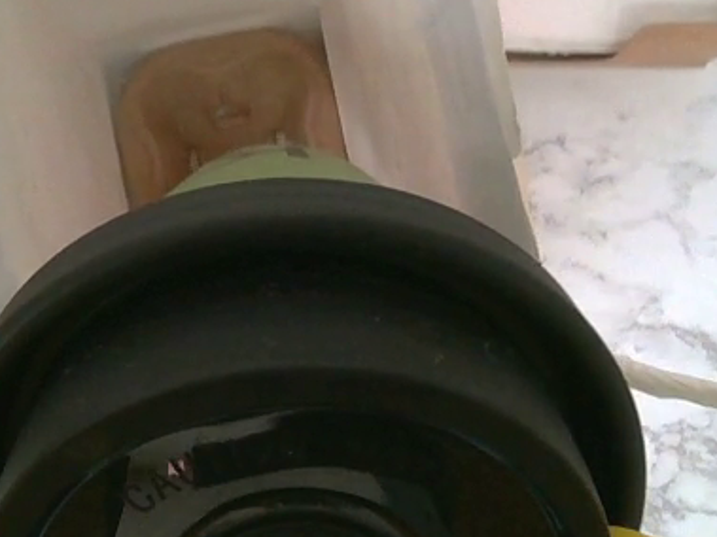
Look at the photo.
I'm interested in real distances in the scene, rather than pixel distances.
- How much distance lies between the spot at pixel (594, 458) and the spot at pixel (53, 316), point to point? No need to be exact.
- 7 cm
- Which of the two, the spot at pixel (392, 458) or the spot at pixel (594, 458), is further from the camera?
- the spot at pixel (594, 458)
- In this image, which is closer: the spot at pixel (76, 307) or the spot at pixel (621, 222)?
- the spot at pixel (76, 307)
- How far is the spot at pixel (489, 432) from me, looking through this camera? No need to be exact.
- 7 cm
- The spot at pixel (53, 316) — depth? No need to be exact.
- 8 cm
